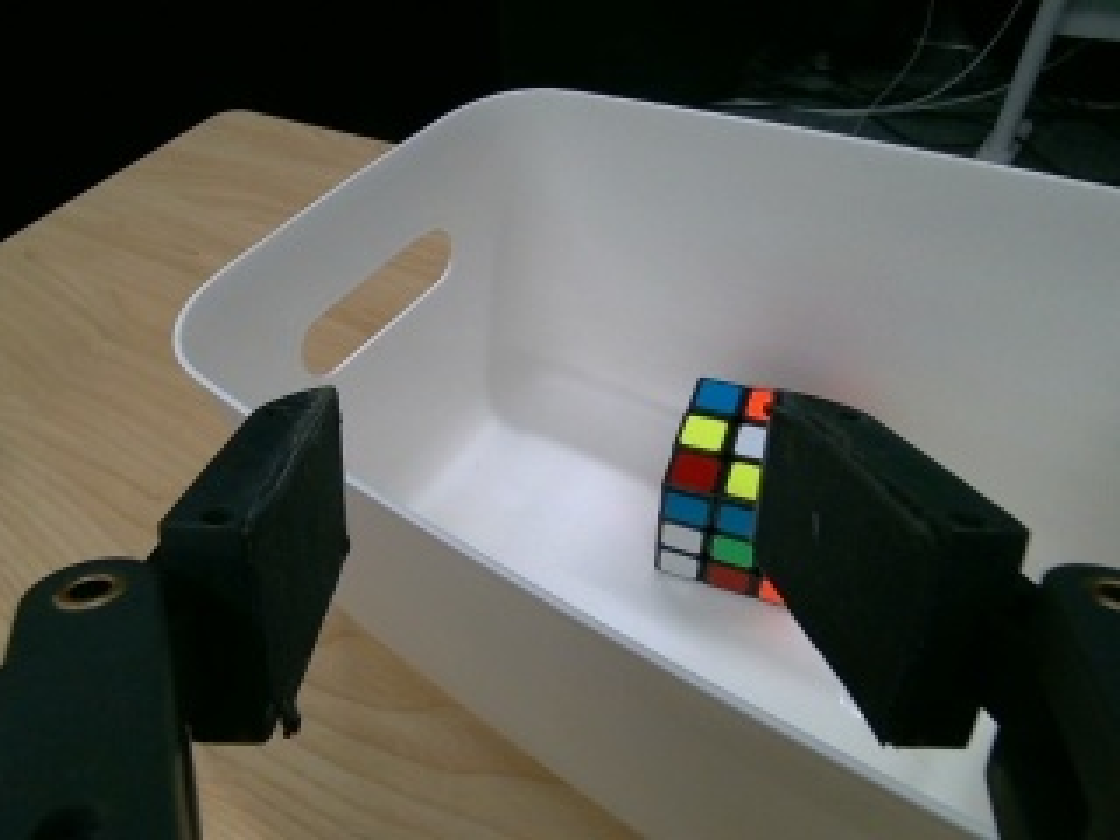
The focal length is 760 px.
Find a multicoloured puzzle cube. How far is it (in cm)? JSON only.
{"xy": [715, 474], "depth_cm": 26.2}
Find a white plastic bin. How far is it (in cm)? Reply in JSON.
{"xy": [981, 299], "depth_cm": 23.8}
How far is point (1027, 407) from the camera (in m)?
0.246
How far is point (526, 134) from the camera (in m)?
0.304
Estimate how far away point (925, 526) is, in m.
0.071
